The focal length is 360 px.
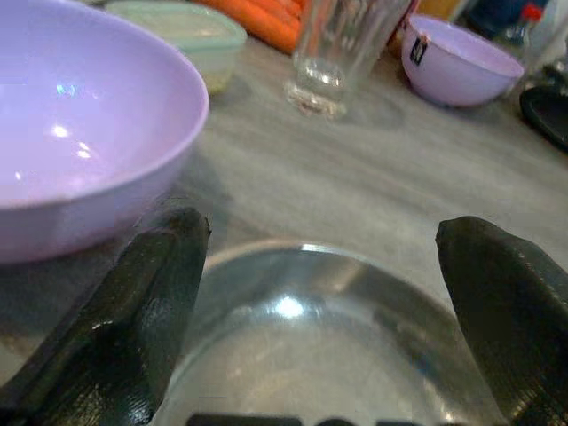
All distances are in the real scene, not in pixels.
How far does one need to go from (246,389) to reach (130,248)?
0.246 feet

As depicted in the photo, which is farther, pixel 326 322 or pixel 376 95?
pixel 376 95

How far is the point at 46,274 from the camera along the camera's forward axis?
13.3cm

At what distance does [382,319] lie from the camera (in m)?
0.150

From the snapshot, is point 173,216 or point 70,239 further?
point 70,239

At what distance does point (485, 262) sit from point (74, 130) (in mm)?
180

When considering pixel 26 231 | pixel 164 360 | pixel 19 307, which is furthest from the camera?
pixel 19 307

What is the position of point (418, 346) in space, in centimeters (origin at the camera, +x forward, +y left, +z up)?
(14.4, -5.4, -5.5)

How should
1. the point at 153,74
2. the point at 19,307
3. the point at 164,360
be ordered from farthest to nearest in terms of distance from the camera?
1. the point at 153,74
2. the point at 19,307
3. the point at 164,360

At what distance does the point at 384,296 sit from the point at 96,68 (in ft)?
0.550

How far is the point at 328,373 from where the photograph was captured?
134 mm

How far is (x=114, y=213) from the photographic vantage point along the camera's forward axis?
11.0 cm

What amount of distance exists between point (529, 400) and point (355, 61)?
9.20 inches

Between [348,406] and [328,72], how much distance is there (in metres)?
0.218

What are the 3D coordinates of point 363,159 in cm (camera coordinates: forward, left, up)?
(26.2, -5.8, 3.6)

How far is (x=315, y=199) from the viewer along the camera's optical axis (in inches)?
8.36

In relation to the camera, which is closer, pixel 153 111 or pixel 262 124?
pixel 153 111

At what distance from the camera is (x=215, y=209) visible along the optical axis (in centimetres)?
18.1

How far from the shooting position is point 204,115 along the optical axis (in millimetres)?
133

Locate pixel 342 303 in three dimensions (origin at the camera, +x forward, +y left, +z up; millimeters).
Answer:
(153, -24, -40)

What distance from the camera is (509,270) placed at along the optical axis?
73 mm

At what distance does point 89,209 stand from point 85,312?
5.0cm

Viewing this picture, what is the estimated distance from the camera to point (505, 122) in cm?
42.1
